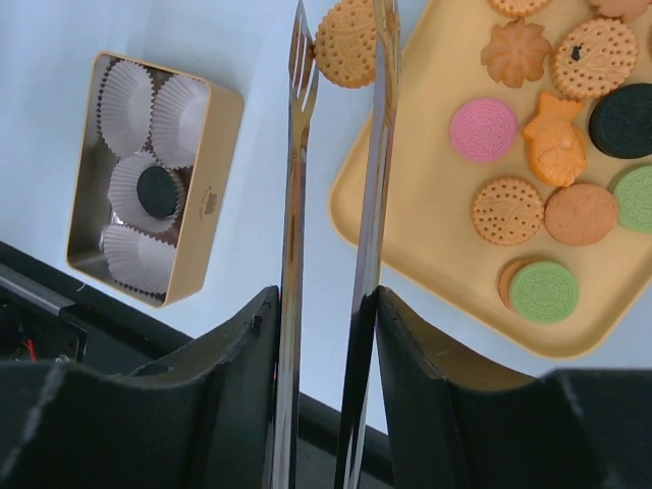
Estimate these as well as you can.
Question: If you rotated the image a full 360 degrees, which side of the black cookie at (621, 119) would the pink cookie at (483, 126) be on, right or left?
(A) left (B) right
Answer: (A)

Question: Fill the blank with left or right so the sentence is correct for the camera view: 'The gripper is not to the ___ of the pink cookie at (483, 126).'
(A) right (B) left
Answer: (A)

Question: Would the yellow tray at (433, 245) sit on the left once the photo is rotated through 180 degrees?
(A) yes (B) no
Answer: (A)

Question: With y measured upward from the image's bottom edge, which of the orange cookie at (507, 206) or the black cookie at (621, 119) comes first when sorting by y descending?
(A) the orange cookie (B) the black cookie
Answer: (B)

Question: Facing the camera, which way do I nudge the black cookie at (621, 119) so it gets nearer the orange cookie at (507, 206), my right or left?
(A) left (B) right
Answer: (B)

Question: Camera's-eye view: which sideways move, left or right, would risk hitting the orange cookie at (507, 206)?
(A) left (B) right
Answer: (B)

